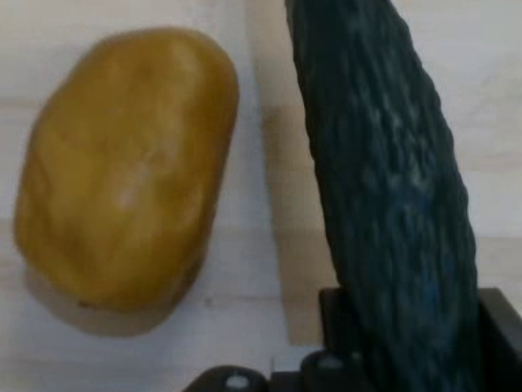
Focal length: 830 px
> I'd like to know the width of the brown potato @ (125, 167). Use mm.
58 millimeters
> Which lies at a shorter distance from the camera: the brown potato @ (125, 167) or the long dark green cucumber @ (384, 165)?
The long dark green cucumber
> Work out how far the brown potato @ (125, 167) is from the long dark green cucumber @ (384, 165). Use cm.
9.3 centimeters
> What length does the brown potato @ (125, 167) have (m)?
0.087 meters
